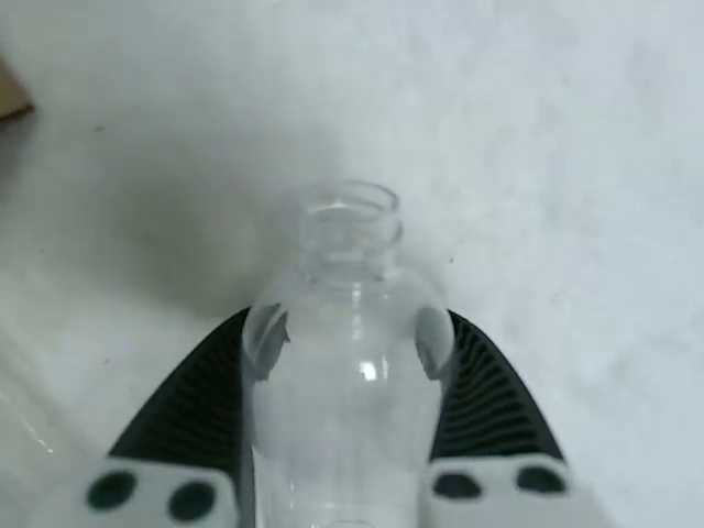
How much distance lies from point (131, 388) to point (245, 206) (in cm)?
6.8

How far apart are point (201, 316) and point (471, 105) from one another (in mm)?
84

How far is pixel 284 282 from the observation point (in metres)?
0.120

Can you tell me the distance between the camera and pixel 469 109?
0.100 m

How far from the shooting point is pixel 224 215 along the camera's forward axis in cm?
11.5

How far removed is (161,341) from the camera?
13.3cm

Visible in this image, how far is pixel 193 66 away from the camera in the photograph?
10.0cm

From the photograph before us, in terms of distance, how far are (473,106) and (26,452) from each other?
6.36 inches

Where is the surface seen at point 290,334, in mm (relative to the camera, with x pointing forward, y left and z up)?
(121, 18, -17)

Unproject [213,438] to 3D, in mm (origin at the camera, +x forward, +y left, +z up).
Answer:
(89, 27, -31)

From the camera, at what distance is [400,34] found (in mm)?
95

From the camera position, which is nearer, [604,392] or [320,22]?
[320,22]

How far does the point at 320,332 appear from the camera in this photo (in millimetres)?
121

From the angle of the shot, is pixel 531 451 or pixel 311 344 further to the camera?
pixel 311 344

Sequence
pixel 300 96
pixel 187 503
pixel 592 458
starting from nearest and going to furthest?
pixel 187 503, pixel 300 96, pixel 592 458

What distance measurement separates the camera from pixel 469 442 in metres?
0.087

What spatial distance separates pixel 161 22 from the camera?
9.5cm

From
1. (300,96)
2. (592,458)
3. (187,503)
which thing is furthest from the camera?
(592,458)

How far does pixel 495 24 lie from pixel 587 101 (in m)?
0.024

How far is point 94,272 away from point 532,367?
0.115 m

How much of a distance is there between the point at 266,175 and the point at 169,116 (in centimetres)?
2.3

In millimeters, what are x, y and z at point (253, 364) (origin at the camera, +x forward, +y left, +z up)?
(114, 25, -23)

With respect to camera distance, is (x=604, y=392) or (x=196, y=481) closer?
(x=196, y=481)
